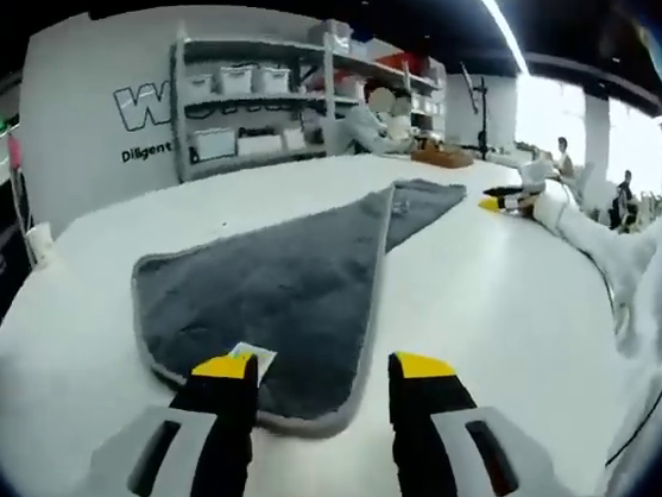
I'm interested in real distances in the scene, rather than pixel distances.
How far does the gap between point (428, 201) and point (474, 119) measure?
5.957 m

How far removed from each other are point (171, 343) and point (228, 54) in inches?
110.07

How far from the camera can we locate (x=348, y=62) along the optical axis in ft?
8.216

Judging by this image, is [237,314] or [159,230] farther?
[159,230]

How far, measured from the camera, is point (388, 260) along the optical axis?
12.16 inches

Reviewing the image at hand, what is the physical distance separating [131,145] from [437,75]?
540.7 cm

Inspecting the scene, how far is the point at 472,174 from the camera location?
0.966m

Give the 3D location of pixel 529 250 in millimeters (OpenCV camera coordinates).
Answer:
(333, 5, 325)

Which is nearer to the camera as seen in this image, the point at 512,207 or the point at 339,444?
the point at 339,444

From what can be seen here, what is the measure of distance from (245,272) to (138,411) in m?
0.189

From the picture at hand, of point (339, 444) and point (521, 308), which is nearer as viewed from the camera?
point (339, 444)

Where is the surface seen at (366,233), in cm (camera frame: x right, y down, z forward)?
(5.2, -2.1, 36.3)

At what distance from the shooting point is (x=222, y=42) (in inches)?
57.28

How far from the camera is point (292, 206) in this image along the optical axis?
1.662ft

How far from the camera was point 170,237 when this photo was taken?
0.381 m

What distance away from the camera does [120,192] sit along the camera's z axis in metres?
1.772

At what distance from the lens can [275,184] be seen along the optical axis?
694 millimetres
